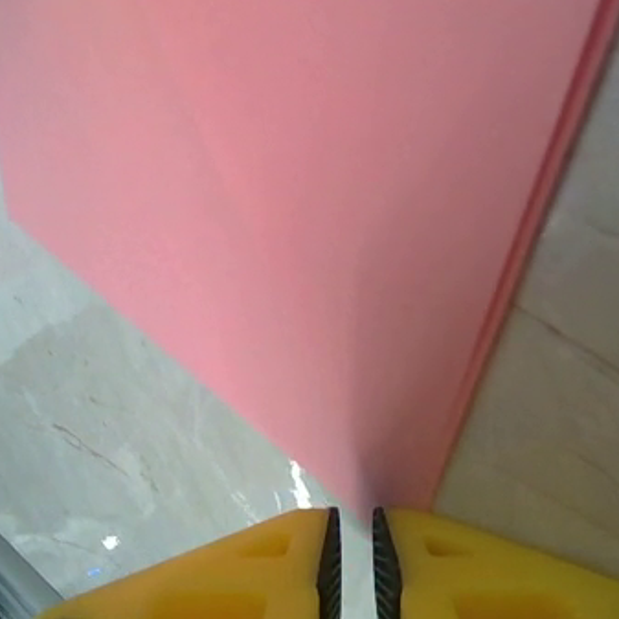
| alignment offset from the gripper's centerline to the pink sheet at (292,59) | Left 0.7 centimetres, up 6.0 centimetres |
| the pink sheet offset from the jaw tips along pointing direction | 0.6 centimetres |
